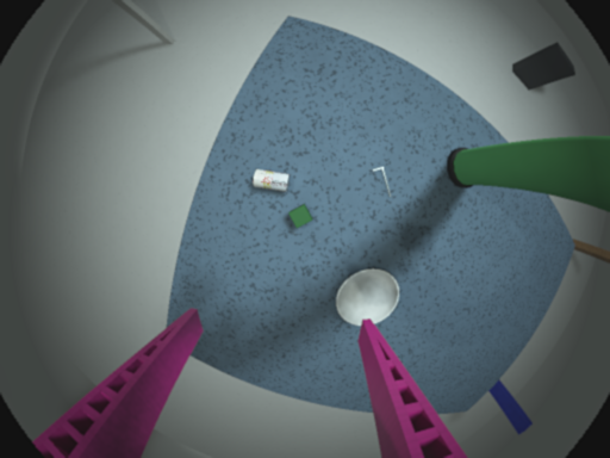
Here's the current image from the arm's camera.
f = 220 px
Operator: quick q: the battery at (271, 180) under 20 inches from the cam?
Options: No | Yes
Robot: Yes
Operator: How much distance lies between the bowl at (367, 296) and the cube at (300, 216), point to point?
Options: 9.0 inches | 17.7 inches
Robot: 9.0 inches
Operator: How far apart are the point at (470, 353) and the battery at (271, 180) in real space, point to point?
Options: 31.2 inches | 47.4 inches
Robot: 31.2 inches
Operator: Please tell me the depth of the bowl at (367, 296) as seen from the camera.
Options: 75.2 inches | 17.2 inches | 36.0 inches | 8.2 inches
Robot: 17.2 inches
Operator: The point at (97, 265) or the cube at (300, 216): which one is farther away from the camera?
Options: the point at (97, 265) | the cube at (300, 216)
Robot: the point at (97, 265)
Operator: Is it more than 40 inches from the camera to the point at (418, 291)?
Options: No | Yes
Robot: No
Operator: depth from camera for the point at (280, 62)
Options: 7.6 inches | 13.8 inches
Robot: 13.8 inches
